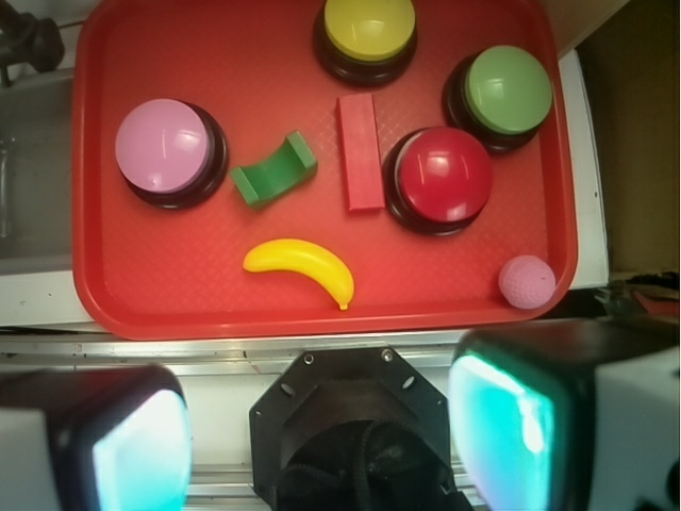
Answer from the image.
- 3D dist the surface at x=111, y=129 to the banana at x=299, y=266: 20.0 cm
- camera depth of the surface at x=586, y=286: 29.1 cm
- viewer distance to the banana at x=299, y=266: 26.1 cm
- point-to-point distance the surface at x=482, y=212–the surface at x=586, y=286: 11.4 cm
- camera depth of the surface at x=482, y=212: 29.2 cm
